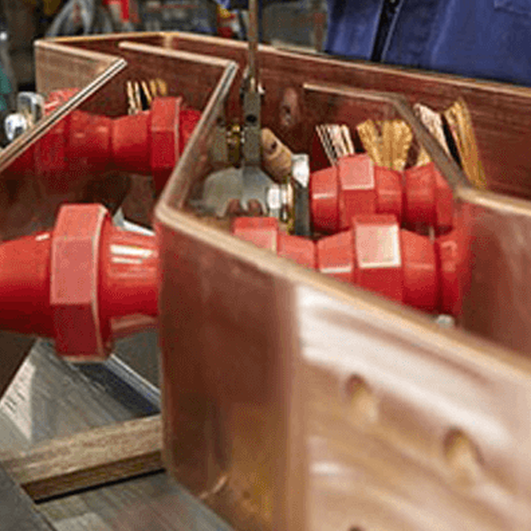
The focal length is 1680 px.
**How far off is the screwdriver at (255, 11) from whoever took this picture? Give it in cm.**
Around 130.0cm.

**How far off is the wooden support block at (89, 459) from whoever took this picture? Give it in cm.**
Around 111.0cm.

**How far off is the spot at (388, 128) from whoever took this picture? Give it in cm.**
Around 116.3cm.

